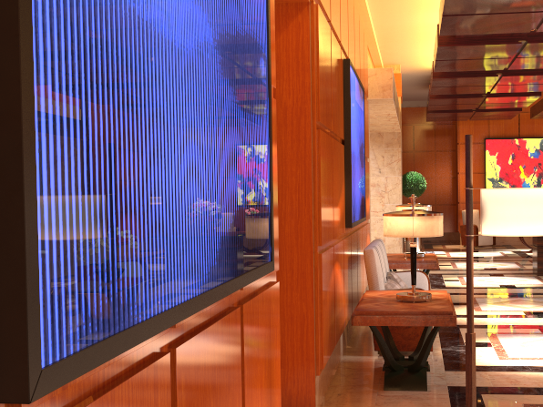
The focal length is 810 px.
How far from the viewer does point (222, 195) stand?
2332 mm

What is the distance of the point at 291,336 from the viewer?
5.15m

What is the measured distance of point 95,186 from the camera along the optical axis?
1414mm

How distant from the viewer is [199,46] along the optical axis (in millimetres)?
2104

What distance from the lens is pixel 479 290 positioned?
11469 millimetres

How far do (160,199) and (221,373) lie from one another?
2.99 ft

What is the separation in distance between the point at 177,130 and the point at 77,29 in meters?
0.57

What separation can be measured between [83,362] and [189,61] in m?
0.92

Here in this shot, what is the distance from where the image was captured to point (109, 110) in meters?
1.49

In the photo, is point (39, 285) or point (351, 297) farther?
point (351, 297)

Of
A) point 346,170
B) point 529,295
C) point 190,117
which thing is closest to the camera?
point 190,117

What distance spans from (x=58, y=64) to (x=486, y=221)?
2327 millimetres

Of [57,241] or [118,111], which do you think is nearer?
[57,241]

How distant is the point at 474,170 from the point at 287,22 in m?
17.2

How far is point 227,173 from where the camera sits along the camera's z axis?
2.39 m

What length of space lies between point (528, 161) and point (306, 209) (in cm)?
1740

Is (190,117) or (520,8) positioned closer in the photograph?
(190,117)

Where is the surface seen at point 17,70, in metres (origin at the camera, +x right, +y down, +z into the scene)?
(-0.35, -0.18, 1.15)

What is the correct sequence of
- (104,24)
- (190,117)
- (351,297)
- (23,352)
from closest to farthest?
(23,352), (104,24), (190,117), (351,297)

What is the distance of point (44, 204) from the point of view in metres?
1.22

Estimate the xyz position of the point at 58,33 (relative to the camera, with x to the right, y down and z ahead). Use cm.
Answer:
(-33, -27, 128)

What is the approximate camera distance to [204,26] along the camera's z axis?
2.16 m

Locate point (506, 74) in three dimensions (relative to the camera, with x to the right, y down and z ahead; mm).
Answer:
(3775, -2082, 12851)
